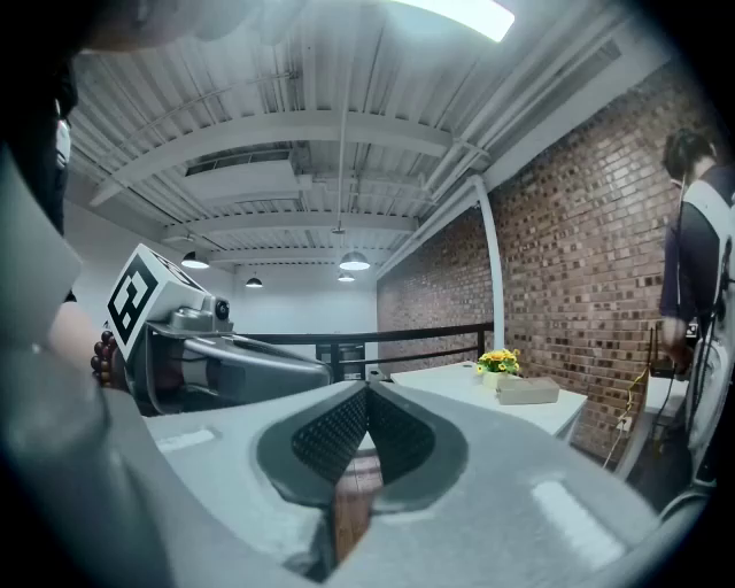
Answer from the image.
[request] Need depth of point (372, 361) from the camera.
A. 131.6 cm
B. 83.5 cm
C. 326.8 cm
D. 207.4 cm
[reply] A. 131.6 cm
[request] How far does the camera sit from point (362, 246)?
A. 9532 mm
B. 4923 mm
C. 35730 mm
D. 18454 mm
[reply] B. 4923 mm
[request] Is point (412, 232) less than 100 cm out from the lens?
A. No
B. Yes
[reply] A. No
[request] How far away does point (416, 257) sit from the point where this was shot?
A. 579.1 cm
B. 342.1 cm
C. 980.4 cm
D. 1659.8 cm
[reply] B. 342.1 cm
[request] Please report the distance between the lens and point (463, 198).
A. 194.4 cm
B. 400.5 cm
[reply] A. 194.4 cm
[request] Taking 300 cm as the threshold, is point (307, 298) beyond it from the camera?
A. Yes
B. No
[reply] A. Yes
